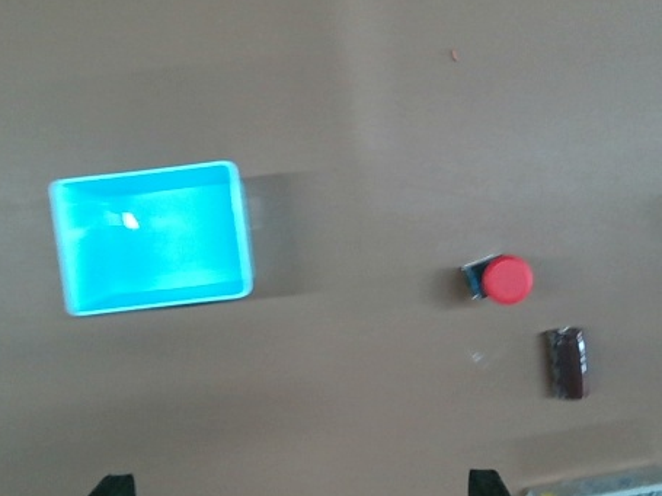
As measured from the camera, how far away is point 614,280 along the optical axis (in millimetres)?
512

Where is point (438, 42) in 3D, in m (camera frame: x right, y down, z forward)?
(0.097, -0.183, 0.510)

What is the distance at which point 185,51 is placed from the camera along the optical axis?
0.511 meters

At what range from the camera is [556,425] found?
1.689 ft

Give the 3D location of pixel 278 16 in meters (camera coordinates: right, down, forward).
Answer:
(-0.046, -0.205, 0.510)

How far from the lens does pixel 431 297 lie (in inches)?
20.21

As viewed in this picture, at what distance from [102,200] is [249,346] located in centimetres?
18.5

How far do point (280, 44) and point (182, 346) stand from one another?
0.941ft

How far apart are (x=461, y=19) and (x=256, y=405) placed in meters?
0.395

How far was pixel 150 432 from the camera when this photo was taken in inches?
20.33

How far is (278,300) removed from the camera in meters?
0.514

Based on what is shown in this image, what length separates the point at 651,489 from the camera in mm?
491

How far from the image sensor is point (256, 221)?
513 millimetres

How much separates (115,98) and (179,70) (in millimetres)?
63

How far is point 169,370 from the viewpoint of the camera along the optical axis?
515mm

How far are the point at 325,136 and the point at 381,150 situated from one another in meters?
0.053

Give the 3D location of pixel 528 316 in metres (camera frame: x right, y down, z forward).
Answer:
(0.182, 0.063, 0.513)

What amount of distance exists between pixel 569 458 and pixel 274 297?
0.315 meters
